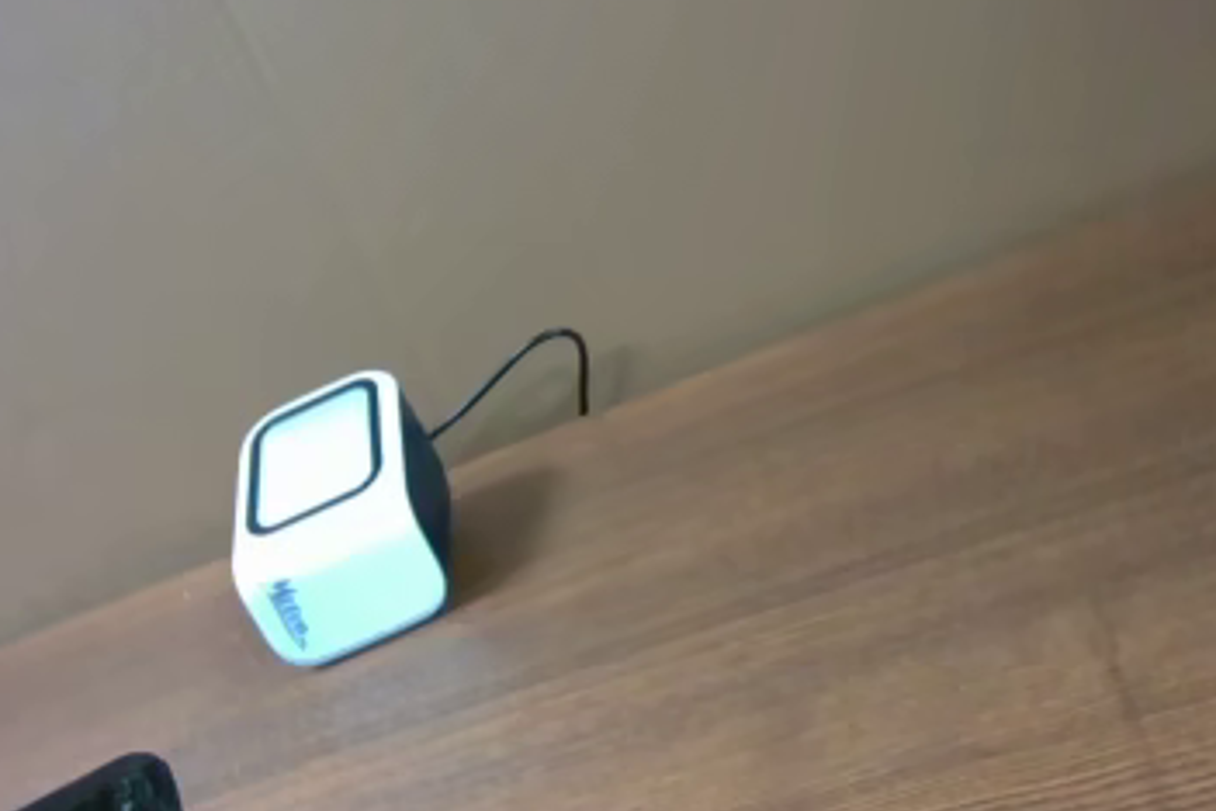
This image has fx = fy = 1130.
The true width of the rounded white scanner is 10.0 centimetres.
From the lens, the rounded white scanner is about 50.1 centimetres away.
